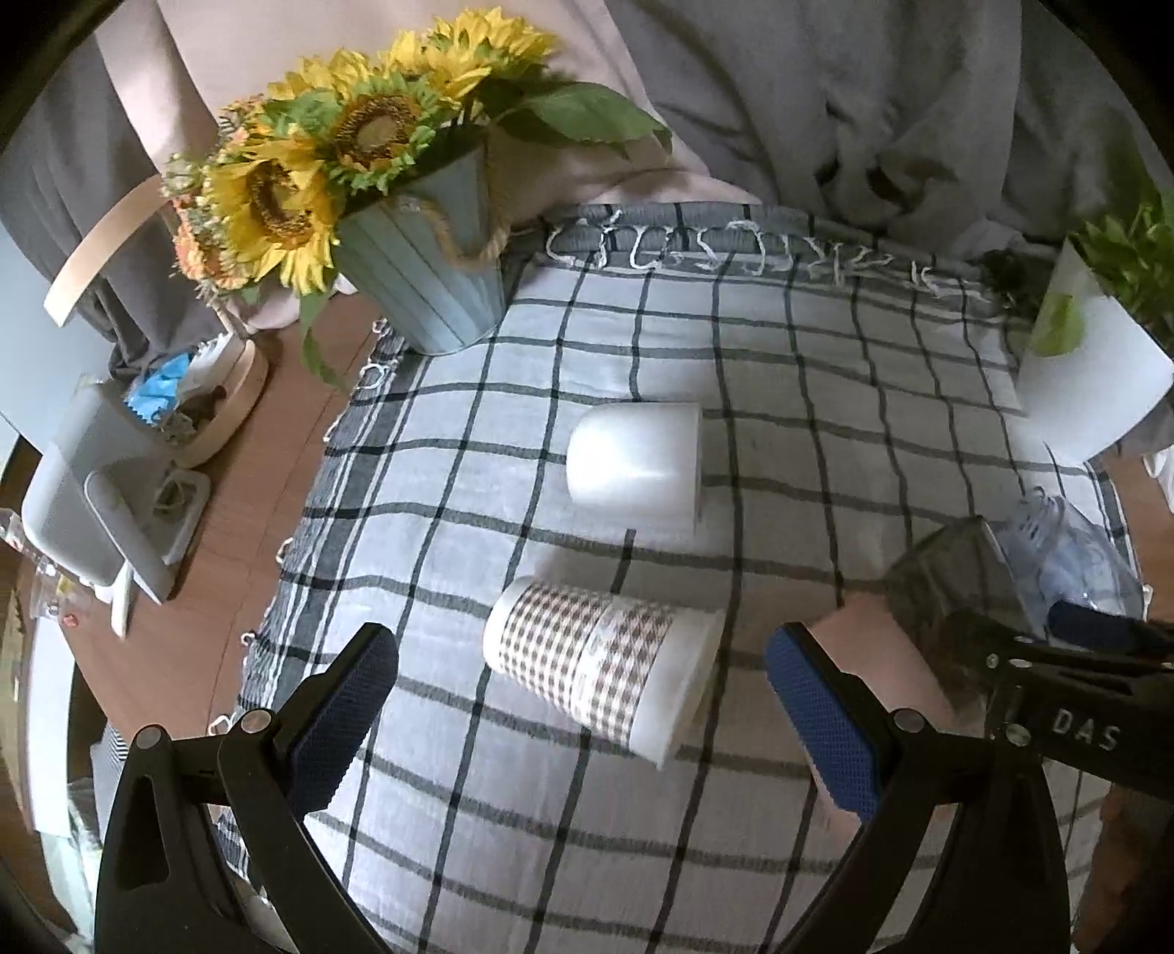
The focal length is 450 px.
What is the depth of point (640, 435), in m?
0.206
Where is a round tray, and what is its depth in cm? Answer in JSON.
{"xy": [221, 397], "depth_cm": 37.4}
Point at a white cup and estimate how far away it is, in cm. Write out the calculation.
Position in the image: (635, 456)
Edge pixels: (565, 463), (701, 468)
Span in the image = √((701 − 565)² + (468 − 463)²) = 136 px
Real span ≈ 6.6 cm
Distance from the camera = focal length × real span / span in the image = 450 × 6.6 / 136 = 21.8 cm
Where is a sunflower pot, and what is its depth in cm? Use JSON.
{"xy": [434, 272], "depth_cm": 27.7}
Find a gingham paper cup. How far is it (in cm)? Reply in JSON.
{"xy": [602, 665], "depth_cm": 16.2}
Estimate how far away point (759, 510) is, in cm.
24.5
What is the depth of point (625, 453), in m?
0.207
